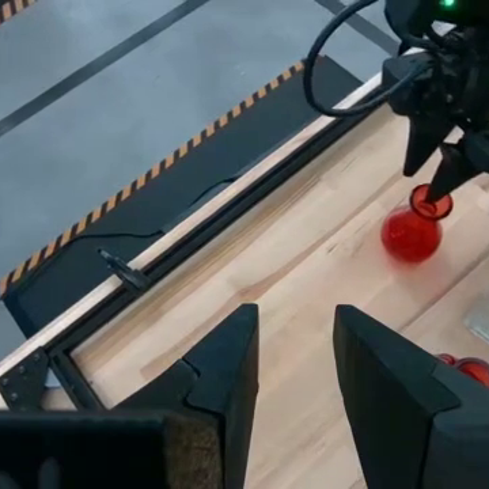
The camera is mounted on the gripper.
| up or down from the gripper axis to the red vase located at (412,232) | down |
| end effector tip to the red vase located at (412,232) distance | 41 cm |
